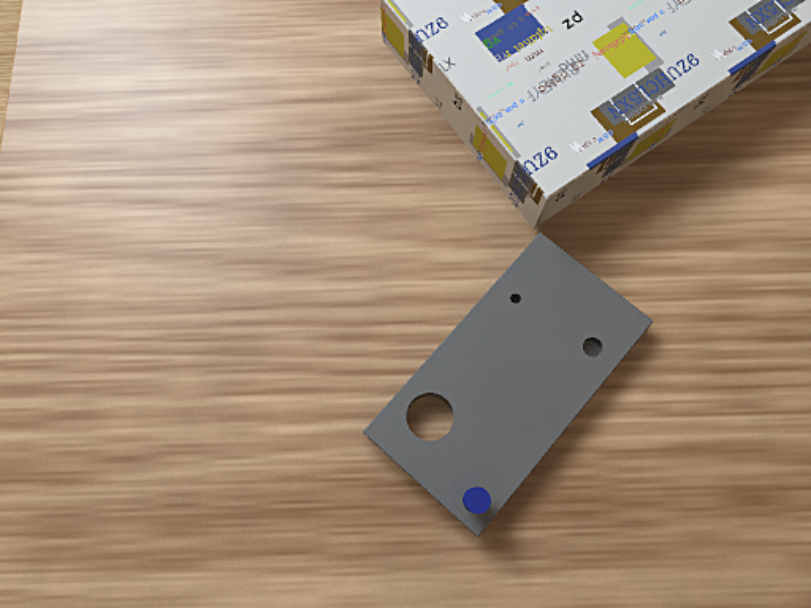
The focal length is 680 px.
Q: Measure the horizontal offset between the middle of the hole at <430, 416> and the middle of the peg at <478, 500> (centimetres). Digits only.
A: 3.9
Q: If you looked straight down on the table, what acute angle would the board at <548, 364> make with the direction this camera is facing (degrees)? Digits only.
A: 43
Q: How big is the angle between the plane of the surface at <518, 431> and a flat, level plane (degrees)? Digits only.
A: 0
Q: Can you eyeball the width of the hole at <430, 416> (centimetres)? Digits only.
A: 2.0
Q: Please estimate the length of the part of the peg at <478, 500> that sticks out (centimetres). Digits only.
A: 1.3
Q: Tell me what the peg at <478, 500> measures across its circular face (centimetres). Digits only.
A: 1.0
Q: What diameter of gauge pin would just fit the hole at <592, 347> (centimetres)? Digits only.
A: 0.9
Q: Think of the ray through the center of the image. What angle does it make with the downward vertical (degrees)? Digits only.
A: 16
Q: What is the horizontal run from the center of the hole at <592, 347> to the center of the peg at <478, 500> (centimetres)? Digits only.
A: 8.4
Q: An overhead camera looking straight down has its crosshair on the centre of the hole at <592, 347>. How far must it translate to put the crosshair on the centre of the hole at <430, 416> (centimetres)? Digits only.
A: 7.8
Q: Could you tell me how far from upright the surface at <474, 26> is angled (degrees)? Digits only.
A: 90
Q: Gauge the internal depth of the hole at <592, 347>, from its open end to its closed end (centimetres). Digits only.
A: 0.6
